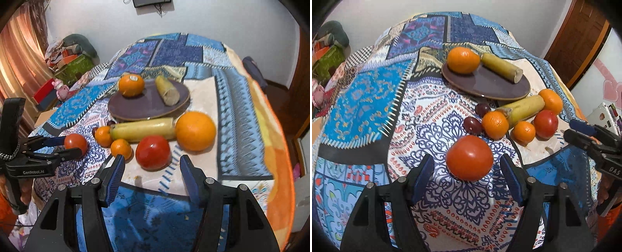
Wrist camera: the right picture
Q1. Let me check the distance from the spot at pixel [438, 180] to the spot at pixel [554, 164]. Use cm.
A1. 17.5 cm.

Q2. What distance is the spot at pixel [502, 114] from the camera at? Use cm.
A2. 15.5 cm.

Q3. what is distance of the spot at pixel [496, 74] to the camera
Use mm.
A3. 256 mm.

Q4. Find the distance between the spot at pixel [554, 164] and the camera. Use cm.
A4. 14.7 cm.

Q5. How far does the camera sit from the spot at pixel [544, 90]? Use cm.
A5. 20.2 cm.

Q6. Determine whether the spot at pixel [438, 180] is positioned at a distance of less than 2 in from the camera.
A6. Nope.

